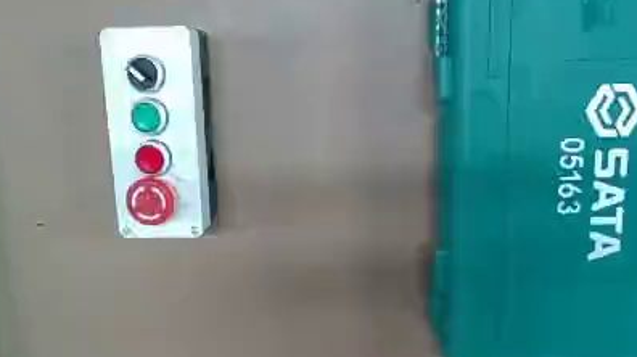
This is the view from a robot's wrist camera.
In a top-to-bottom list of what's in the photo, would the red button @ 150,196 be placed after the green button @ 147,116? yes
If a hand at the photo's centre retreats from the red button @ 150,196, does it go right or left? right
